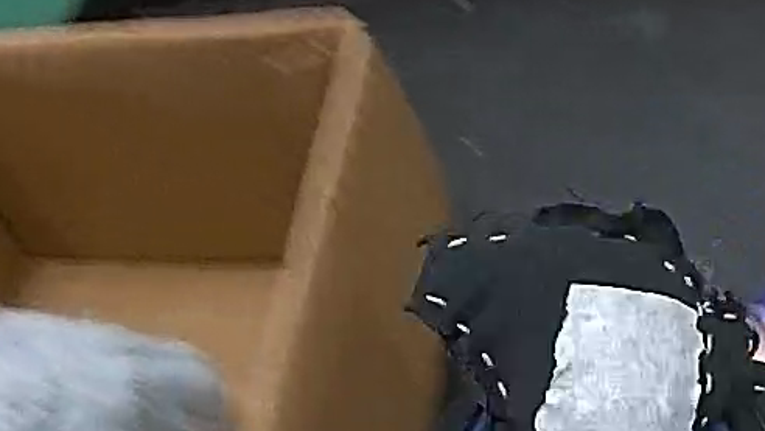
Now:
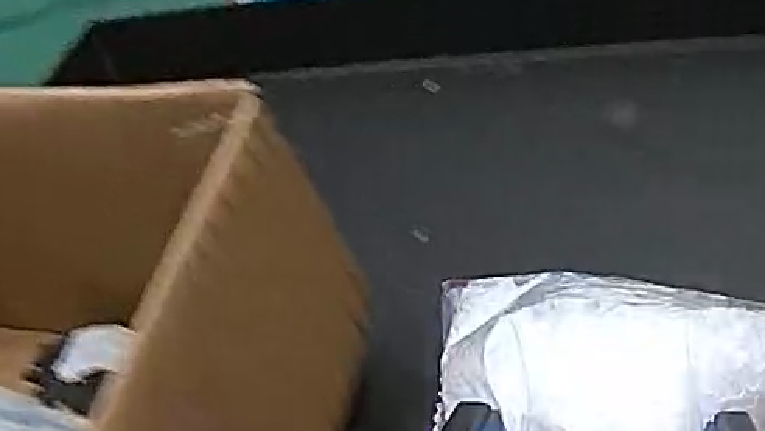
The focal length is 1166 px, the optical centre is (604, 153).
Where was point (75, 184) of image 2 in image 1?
[159, 119]
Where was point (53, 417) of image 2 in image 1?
[172, 350]
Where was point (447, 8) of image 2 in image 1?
out of view
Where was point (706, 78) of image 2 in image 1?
out of view
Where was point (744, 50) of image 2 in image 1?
out of view
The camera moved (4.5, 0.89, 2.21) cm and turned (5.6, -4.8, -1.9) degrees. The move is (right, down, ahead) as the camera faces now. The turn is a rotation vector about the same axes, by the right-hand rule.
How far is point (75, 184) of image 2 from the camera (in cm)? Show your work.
Same point in image 1: (159, 119)
Lens distortion: too large to triangulate
Depth ≈ 28.5 cm
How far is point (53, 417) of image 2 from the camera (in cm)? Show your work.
Same point in image 1: (172, 350)
Lens distortion: too large to triangulate
Depth ≈ 24.9 cm
